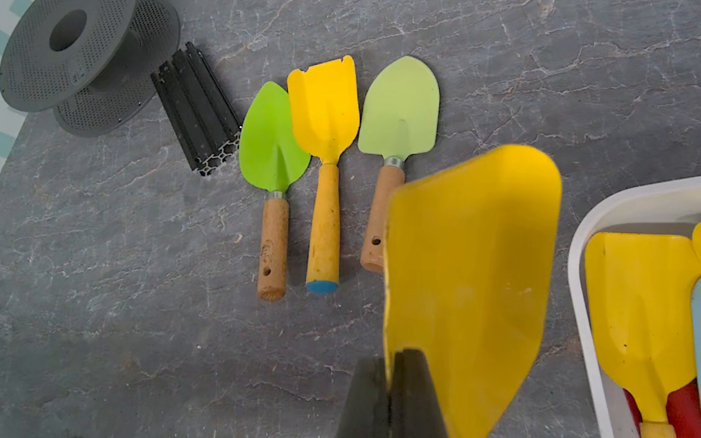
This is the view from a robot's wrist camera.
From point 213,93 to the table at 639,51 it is 40 cm.
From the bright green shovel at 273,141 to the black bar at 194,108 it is 10 cm.
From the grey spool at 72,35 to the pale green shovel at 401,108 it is 42 cm.
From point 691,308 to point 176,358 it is 39 cm.
